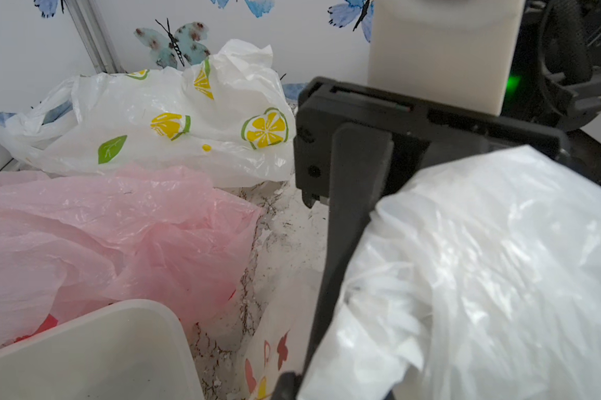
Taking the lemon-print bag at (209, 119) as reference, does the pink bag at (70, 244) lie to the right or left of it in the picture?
Left.
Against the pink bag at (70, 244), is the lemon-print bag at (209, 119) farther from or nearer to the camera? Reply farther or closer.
Farther.
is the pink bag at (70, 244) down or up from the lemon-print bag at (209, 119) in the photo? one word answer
Down.
